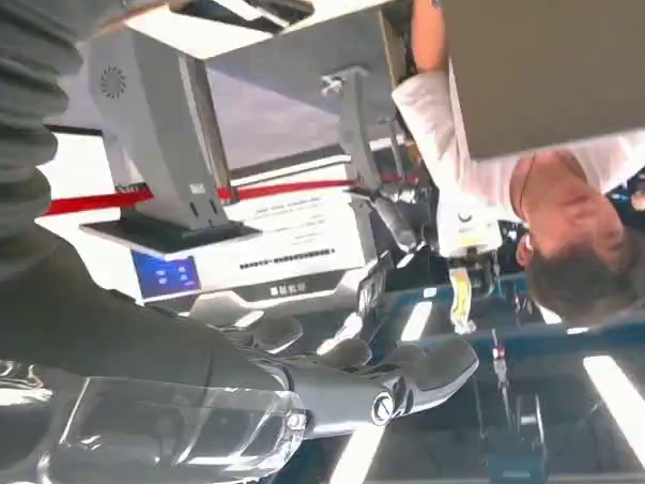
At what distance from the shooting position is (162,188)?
4.591 feet

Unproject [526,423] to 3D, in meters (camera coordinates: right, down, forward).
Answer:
(1.011, 0.897, 2.201)

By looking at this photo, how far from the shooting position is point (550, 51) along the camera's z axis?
0.319m

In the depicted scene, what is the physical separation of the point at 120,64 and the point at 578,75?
134.8cm

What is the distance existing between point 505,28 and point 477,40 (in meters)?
0.022

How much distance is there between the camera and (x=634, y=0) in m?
0.306

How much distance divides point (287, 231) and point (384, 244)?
1.513 metres

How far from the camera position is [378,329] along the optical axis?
554.4 centimetres

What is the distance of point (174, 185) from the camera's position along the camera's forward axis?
1.381 metres

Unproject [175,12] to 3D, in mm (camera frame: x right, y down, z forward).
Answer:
(-161, -254, 522)

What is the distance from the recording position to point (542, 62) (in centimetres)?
31.9

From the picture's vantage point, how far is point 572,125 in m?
0.303

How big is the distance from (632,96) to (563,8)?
0.086 metres

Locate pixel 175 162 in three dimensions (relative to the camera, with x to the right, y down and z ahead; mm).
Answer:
(-428, -235, 1400)

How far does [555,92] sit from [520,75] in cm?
2.8

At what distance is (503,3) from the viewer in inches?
13.29

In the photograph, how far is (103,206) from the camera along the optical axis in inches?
58.03
